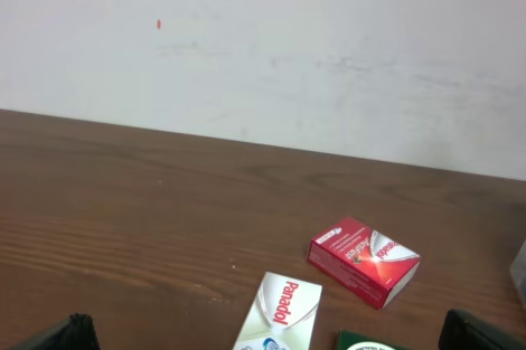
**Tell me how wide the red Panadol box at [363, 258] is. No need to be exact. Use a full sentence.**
The physical width of the red Panadol box at [363, 258] comes out to 0.09 metres.

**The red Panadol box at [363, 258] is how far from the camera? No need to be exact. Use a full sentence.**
The picture puts the red Panadol box at [363, 258] at a depth of 0.34 metres.

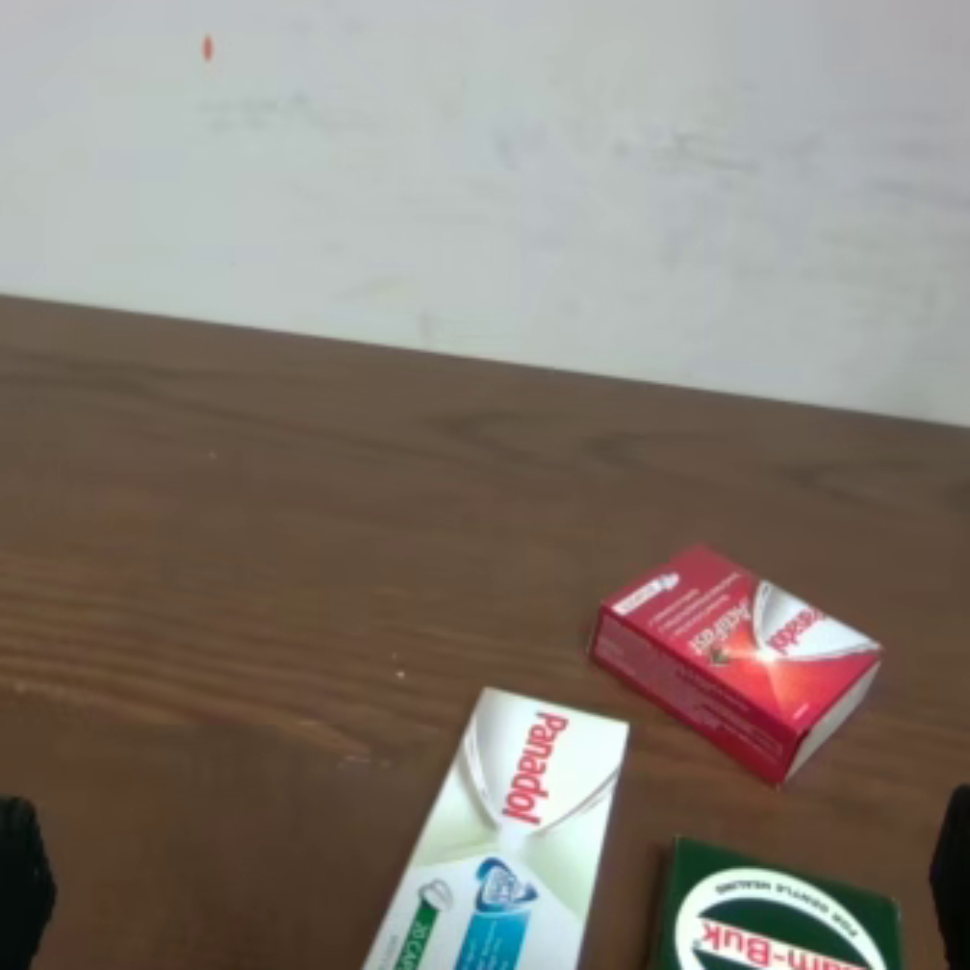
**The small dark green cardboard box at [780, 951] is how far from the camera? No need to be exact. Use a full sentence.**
The picture puts the small dark green cardboard box at [780, 951] at a depth of 0.25 metres.

